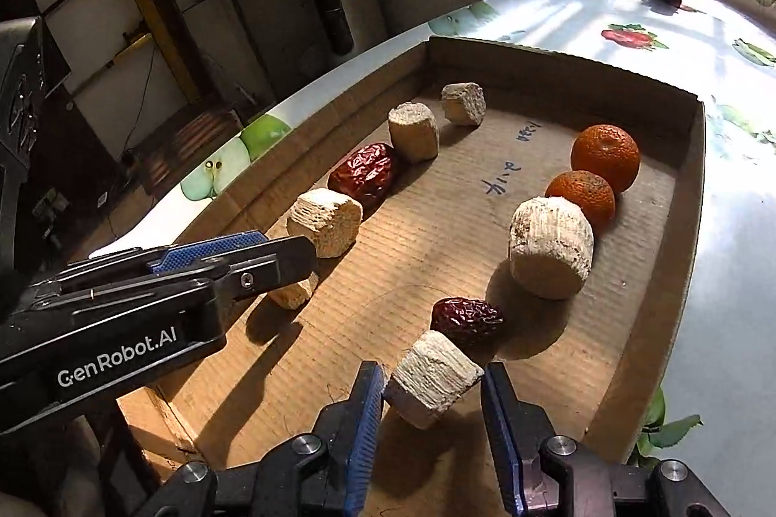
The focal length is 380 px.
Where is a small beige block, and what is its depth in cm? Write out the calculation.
Location: (428, 388)
Edge pixels: (399, 415), (458, 348)
Apparent size = √((458 - 399)² + (415 - 348)²) = 89 px
Actual size ≈ 2.8 cm
Depth = focal length × actual size / apparent size = 380 × 2.8 / 89 = 12.0 cm
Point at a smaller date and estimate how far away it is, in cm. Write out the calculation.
Location: (466, 319)
Edge pixels: (438, 300), (495, 340)
Apparent size = √((495 - 438)² + (340 - 300)²) = 70 px
Actual size ≈ 2.5 cm
Depth = focal length × actual size / apparent size = 380 × 2.5 / 70 = 13.6 cm
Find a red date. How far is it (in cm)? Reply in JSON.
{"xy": [367, 172], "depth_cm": 18.4}
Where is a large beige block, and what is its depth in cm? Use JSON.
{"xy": [550, 248], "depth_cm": 12.7}
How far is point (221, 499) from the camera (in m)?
0.061
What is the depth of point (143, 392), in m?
0.133
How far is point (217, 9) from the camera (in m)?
1.252
